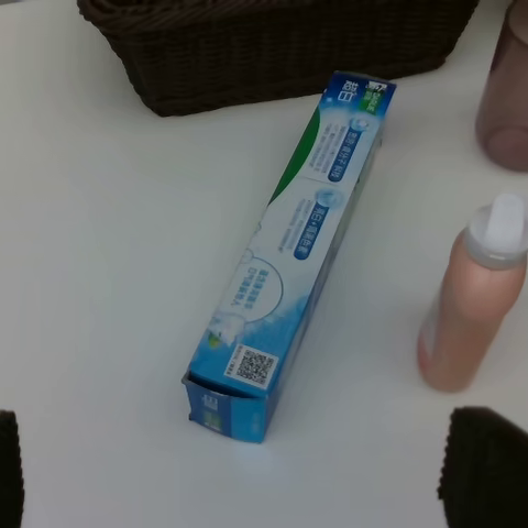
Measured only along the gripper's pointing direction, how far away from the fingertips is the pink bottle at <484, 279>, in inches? Roughly 6.5 inches
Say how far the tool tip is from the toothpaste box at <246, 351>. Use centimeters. Roughly 19.5 centimeters
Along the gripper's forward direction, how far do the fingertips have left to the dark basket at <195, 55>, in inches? Roughly 14.4 inches
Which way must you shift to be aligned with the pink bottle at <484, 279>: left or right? Right
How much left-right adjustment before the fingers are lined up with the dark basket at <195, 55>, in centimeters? Left: 1.5 centimeters
